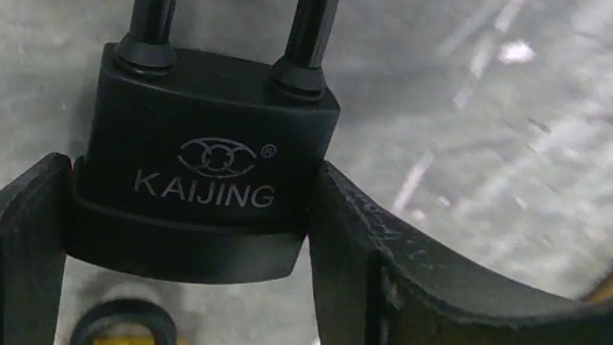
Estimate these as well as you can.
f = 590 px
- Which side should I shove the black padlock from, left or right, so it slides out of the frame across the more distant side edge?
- Left
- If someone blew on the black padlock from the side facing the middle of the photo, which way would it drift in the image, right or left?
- Left
